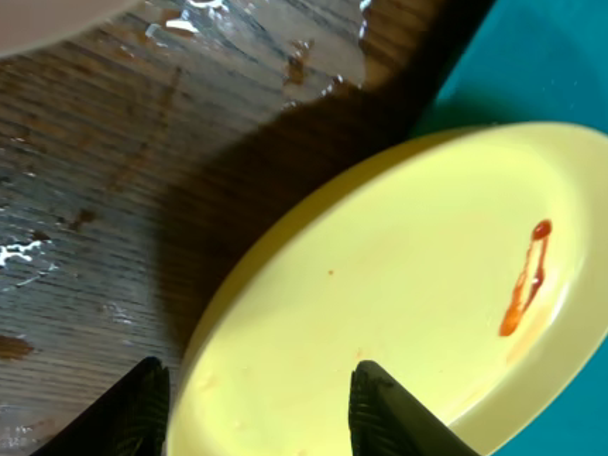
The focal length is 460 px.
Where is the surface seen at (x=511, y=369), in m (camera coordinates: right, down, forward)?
(0.091, 0.062, 0.213)

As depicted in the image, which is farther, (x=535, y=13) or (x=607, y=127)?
(x=607, y=127)

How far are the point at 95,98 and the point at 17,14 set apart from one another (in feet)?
0.082

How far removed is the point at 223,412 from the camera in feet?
0.523

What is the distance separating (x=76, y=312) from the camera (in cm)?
14.3

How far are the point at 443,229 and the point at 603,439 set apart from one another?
238 millimetres

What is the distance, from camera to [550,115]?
16.5 centimetres

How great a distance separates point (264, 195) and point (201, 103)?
0.036 meters

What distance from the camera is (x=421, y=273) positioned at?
0.166m

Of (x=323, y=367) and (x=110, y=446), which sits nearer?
(x=110, y=446)

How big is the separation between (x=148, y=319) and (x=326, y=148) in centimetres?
8.3

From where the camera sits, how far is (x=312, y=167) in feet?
0.480

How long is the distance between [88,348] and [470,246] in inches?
5.41

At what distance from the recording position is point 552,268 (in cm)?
19.0

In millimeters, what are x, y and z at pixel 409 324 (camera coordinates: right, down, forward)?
(39, 36, 178)

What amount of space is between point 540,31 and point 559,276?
97 millimetres

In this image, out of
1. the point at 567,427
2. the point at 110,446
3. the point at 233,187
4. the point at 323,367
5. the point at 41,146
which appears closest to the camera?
the point at 110,446

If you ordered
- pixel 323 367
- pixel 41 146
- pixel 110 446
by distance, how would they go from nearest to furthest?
pixel 110 446 < pixel 41 146 < pixel 323 367

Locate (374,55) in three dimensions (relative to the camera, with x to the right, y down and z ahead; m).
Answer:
(0.020, -0.050, 0.135)

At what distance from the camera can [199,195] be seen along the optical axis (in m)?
0.138

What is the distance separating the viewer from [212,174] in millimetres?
136

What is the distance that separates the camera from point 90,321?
5.76 inches

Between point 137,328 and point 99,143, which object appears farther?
point 137,328
